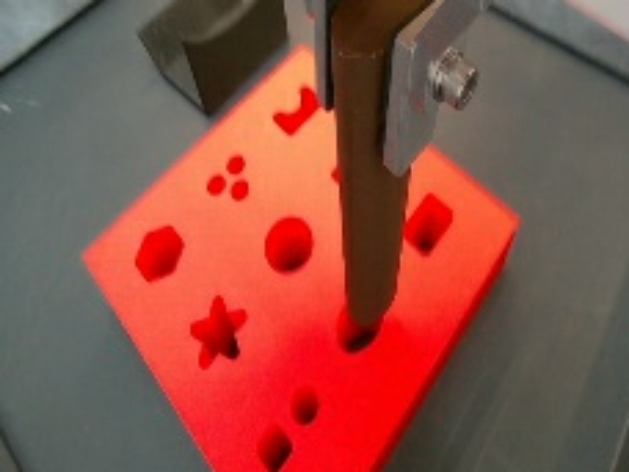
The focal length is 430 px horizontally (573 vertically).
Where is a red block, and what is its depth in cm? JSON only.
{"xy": [296, 420], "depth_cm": 26.4}
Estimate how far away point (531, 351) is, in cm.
31.8
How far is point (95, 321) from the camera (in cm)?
34.6
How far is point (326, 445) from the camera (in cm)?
25.0
